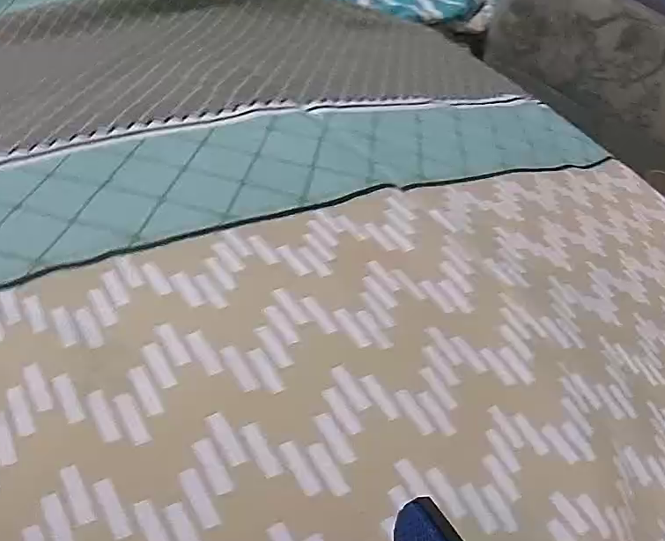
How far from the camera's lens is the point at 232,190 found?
22.0 cm

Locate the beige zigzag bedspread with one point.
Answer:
(196, 387)

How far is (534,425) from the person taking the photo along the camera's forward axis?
168 mm

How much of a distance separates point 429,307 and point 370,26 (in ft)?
1.24

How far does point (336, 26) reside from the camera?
0.46 metres

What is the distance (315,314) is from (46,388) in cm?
8.8

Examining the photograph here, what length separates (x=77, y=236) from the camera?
0.18 meters

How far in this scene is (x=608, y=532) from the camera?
0.14 meters

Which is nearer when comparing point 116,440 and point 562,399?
point 116,440

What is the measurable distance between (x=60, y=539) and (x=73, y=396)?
4.2 centimetres

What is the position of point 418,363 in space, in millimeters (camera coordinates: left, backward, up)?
(-29, -173, -29)

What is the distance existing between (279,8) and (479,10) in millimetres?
397

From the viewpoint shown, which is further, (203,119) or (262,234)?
(203,119)

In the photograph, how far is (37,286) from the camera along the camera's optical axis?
0.16 meters

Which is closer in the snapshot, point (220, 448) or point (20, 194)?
point (220, 448)

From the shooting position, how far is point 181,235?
0.627ft

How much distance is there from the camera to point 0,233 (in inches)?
6.71

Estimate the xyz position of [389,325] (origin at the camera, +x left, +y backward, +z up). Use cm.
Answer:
(-2.0, -18.3, -1.8)
